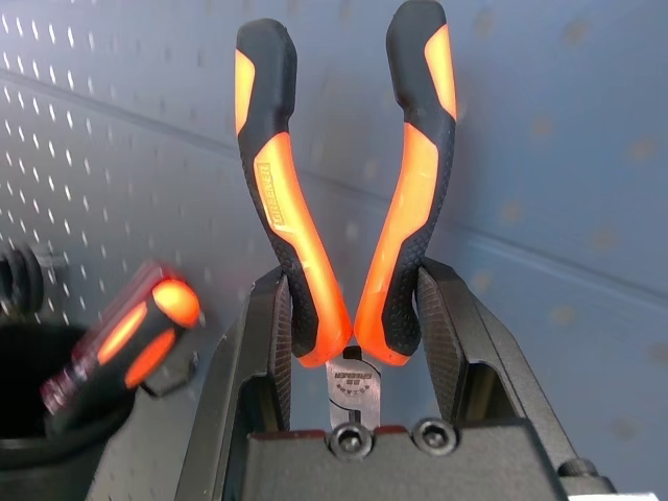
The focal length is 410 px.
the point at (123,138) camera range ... 25cm.
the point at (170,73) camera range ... 22cm.
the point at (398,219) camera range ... 10cm.
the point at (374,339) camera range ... 11cm.
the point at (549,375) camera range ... 14cm.
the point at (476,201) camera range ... 14cm.
